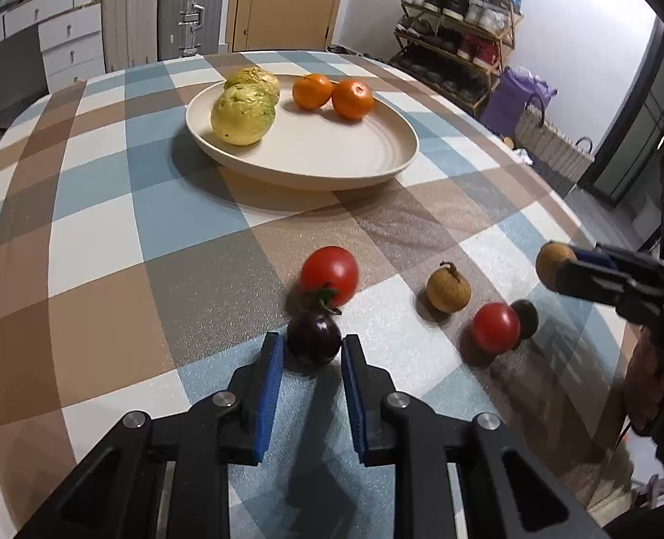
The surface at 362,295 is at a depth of 0.163 meters.
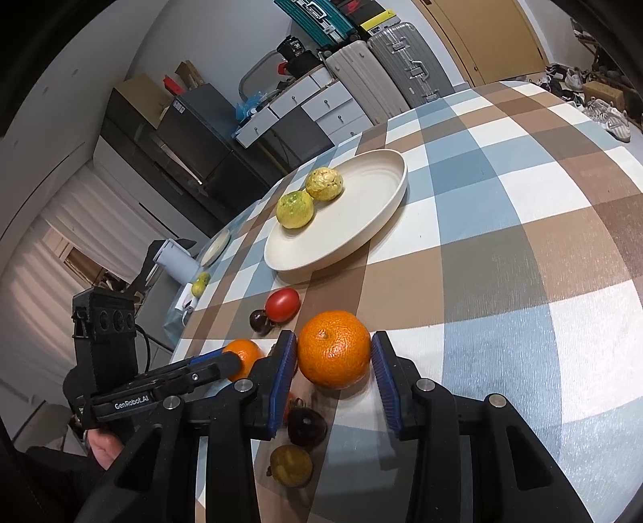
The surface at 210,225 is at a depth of 2.745 meters.
